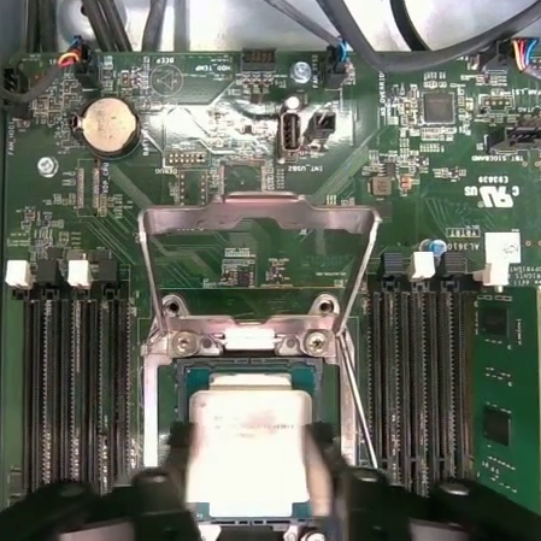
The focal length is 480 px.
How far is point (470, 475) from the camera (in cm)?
16.5
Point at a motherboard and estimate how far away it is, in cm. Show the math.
Location: (418, 216)
Endpoints: (306, 518), (312, 52)
Apparent size = √((312 − 306)² + (518 − 52)²) = 466 px
Actual size ≈ 16.8 cm
Distance from the camera = focal length × actual size ÷ apparent size = 480 × 16.8 ÷ 466 = 17.3 cm
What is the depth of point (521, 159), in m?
0.178
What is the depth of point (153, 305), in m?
0.173
